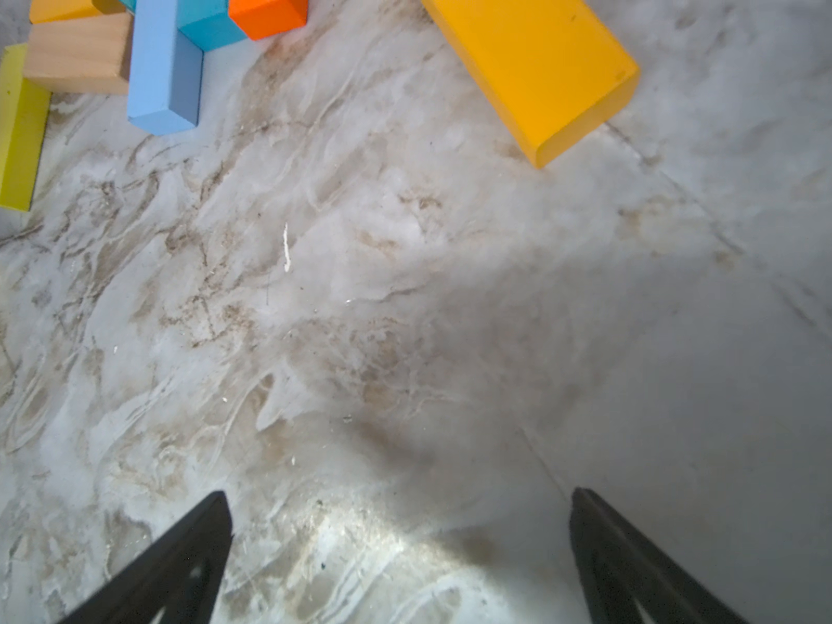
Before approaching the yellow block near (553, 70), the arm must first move 1.6 in right and 3.9 in up.
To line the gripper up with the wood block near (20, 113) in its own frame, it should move 8.8 in left and 3.6 in up.
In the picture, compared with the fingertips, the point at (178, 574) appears lower.
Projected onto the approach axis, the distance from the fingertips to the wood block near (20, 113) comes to 6.4 in.
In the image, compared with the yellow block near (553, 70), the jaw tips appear lower.
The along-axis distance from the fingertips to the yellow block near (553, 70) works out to 1.9 in.
